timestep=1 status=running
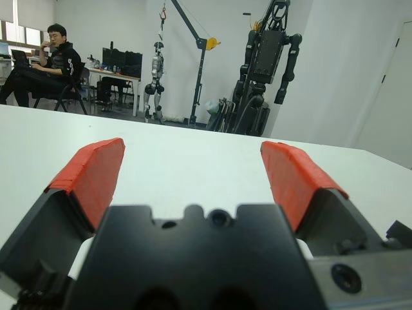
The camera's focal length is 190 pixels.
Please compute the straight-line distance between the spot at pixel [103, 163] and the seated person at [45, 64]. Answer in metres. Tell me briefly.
2.90 m or so.
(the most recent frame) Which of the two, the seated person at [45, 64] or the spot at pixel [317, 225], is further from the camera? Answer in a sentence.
The seated person at [45, 64] is further.
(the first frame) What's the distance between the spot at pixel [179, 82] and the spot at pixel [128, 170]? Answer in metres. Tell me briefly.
approx 3.11 m
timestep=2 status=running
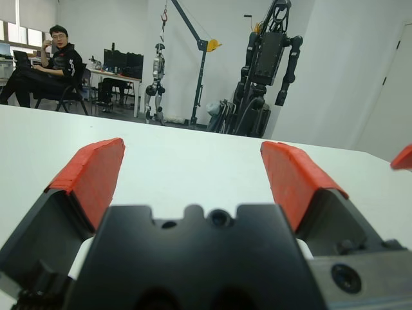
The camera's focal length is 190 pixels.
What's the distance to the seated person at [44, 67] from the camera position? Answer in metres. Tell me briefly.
2.22 m or so.
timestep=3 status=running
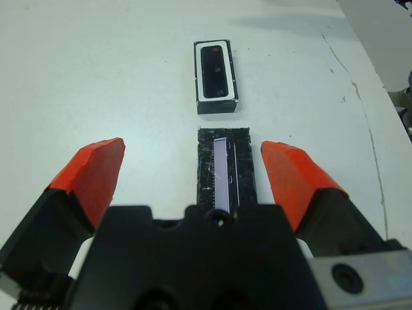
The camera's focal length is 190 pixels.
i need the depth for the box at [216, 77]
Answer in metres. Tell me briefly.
0.24 m, roughly.
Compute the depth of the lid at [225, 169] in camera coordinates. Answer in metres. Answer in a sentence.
I'd estimate 0.19 m.
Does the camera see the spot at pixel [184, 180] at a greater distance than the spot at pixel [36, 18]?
no
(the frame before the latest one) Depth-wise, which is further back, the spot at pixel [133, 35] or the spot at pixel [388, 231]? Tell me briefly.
The spot at pixel [133, 35], I'd say.
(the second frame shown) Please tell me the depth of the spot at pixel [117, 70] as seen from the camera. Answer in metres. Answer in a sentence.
The camera is 3.46 m from the spot at pixel [117, 70].
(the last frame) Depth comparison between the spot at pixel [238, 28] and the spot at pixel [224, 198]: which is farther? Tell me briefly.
The spot at pixel [238, 28], by depth.
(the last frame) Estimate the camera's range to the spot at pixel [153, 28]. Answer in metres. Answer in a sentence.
I'd say 0.33 m.
